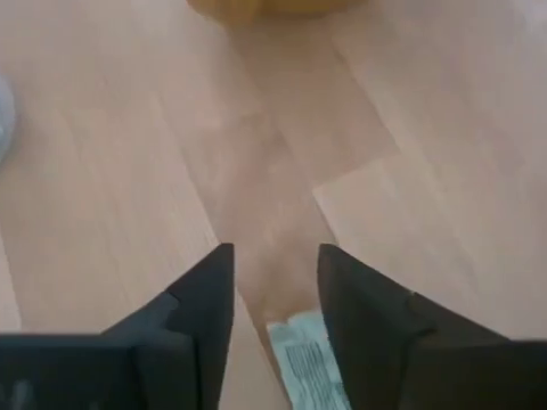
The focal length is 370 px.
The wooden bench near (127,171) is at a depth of 0.170 m.
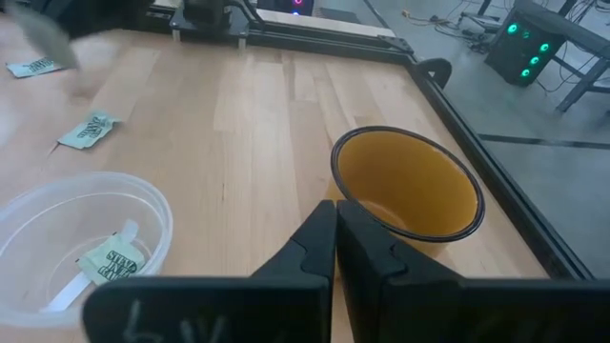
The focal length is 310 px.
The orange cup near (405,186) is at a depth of 0.277 m.
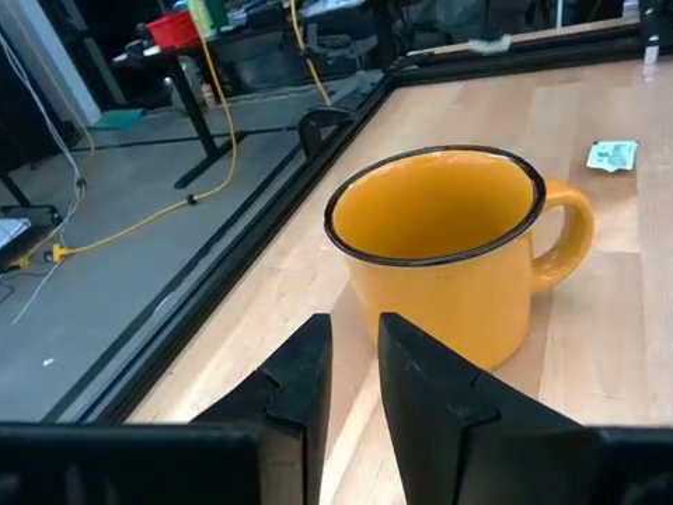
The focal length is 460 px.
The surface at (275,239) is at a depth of 0.434 m.
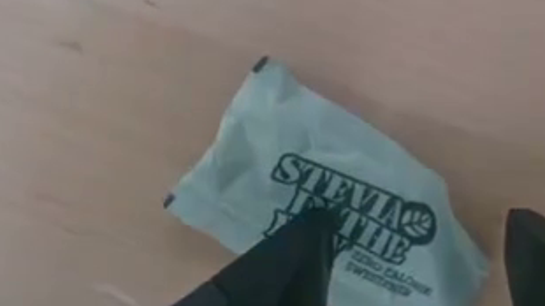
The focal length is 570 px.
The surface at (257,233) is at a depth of 0.101 m.
